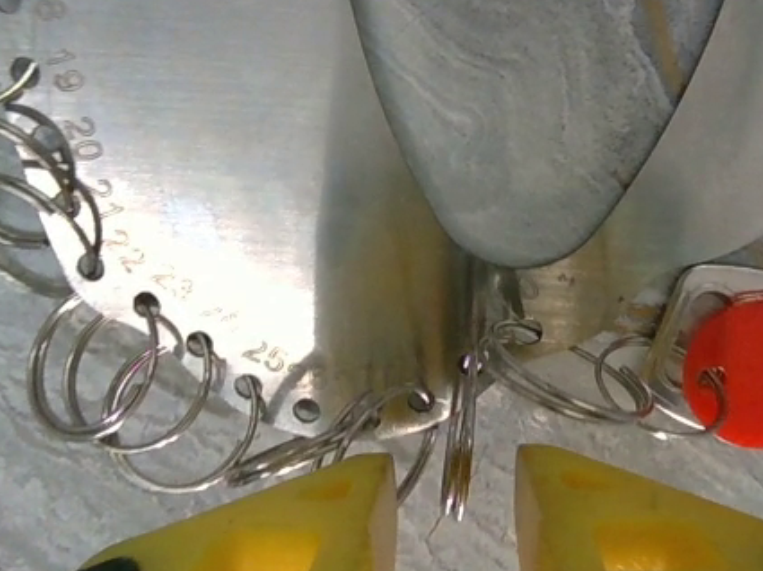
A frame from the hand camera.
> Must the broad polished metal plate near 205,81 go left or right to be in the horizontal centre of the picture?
right
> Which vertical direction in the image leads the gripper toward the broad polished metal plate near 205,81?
up
